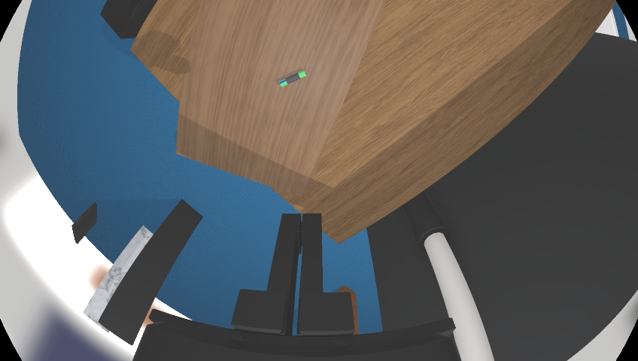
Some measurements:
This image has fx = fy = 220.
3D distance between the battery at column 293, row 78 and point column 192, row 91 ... 0.19 metres
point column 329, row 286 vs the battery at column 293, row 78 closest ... the battery at column 293, row 78
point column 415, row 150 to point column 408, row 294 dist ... 0.35 metres
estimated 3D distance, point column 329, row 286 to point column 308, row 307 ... 2.20 metres
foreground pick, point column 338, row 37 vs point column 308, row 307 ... point column 308, row 307
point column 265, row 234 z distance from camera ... 1.65 metres
